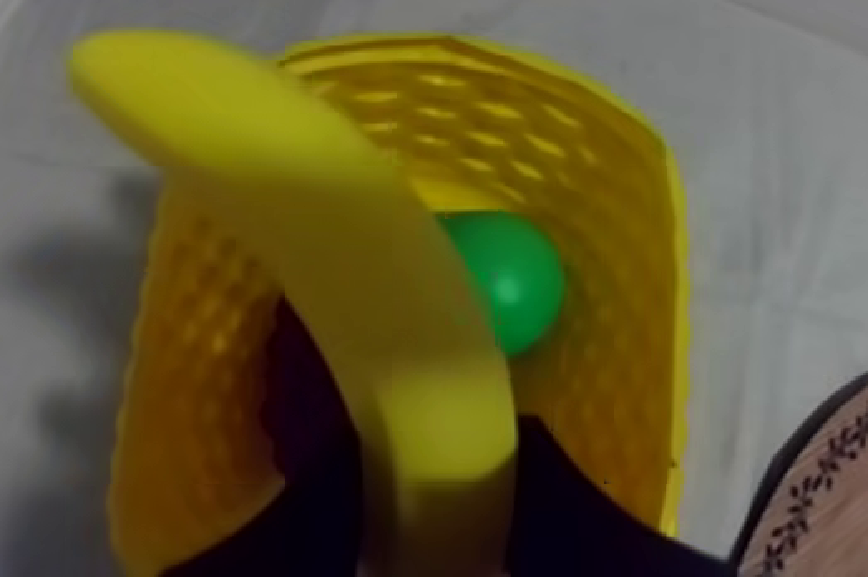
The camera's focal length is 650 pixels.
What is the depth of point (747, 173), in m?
0.357
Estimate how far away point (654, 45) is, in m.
0.382
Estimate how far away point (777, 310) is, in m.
0.333
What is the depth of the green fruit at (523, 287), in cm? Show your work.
Physical size: about 6.1 cm
Opposite edges: (487, 211), (545, 334)
Size in the image = sqrt((545 - 487)^2 + (334 - 211)^2) = 136 px
Depth = focal length * physical size / size in the image = 650 * 6.1 / 136 = 29.2 cm
